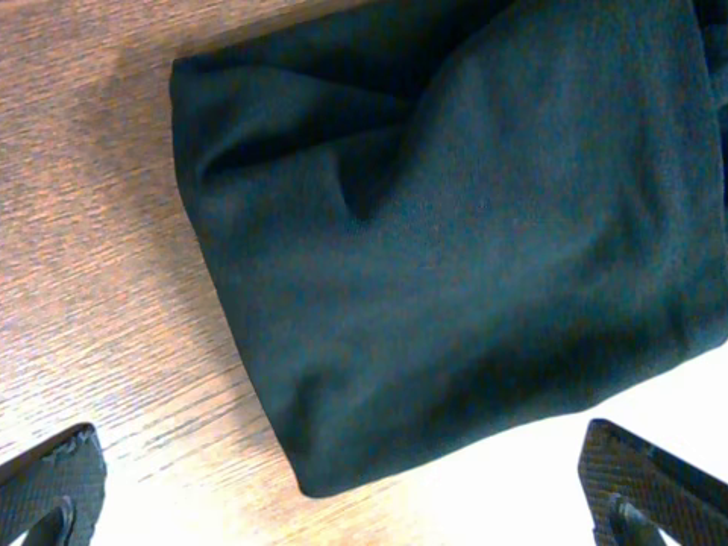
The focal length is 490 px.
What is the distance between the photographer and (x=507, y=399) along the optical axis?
20.3cm

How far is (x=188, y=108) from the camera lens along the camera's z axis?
0.151m

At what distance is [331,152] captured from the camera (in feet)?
0.514

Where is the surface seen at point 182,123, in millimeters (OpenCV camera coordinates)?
(-56, -47, 151)

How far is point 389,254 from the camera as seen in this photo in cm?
16.3

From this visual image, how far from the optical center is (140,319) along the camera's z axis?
6.91 inches

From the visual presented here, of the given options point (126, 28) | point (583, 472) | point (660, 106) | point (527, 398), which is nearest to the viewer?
point (583, 472)

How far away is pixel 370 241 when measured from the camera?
0.159 m

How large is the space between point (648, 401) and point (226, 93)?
0.904 ft

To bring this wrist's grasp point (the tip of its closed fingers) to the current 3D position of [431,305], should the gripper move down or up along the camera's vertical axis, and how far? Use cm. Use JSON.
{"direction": "up", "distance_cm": 2.2}

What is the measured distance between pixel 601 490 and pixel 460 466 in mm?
174

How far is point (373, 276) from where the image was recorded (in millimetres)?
166

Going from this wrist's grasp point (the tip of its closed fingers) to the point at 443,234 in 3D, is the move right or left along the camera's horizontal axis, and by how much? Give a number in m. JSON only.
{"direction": "right", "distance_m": 0.031}

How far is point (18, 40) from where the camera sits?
0.454 feet

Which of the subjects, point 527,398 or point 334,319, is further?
point 527,398

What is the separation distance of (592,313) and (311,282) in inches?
4.44

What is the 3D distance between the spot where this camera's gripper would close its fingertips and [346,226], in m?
0.077

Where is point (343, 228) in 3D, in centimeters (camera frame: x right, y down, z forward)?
(-0.7, -1.4, 15.5)

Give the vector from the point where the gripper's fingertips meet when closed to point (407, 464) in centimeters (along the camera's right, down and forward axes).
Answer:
(2.2, 4.5, 10.7)

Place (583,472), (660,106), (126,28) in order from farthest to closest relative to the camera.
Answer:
1. (660,106)
2. (126,28)
3. (583,472)

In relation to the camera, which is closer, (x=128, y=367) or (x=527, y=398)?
(x=128, y=367)

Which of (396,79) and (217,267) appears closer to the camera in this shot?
(217,267)

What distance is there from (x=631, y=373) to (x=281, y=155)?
16.1cm

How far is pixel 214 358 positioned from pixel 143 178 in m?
0.073

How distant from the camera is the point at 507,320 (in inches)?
7.63

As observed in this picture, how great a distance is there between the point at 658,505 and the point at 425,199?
10.7 centimetres

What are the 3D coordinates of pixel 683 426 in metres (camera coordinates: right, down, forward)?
(0.194, 0.093, 0.303)
